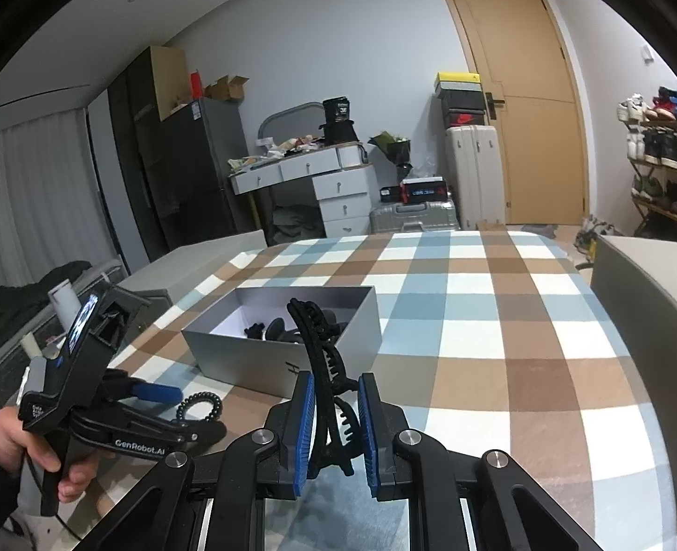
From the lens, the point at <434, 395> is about 0.207 m away.
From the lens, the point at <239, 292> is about 0.341 m away.
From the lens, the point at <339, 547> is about 0.108 m away.
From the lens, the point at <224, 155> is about 1.936 m away.
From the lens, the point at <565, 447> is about 0.123 m away.
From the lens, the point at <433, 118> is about 1.784 m away.
